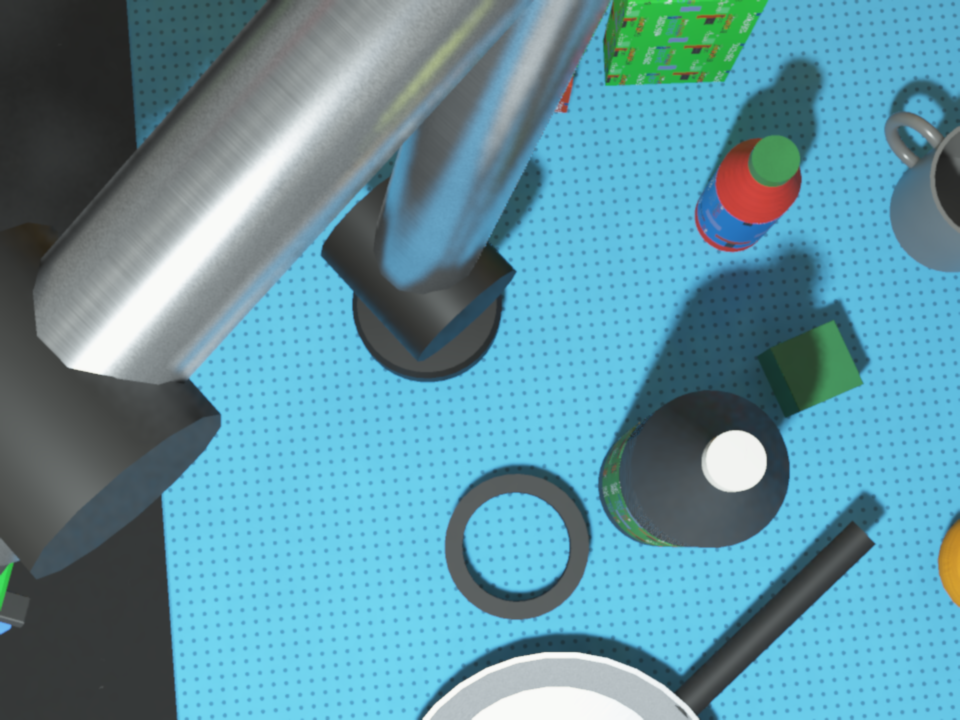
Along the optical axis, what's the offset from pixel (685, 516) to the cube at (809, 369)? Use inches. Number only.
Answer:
8.5
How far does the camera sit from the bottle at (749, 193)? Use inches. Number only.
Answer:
36.7
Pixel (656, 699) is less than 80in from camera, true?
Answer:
Yes
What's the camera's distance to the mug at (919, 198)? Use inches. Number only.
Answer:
39.1
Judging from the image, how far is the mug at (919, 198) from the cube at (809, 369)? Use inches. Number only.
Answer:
5.5
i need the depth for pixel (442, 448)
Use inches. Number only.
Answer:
41.0
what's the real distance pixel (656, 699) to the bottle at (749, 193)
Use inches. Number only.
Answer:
13.6
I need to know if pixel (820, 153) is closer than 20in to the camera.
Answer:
No
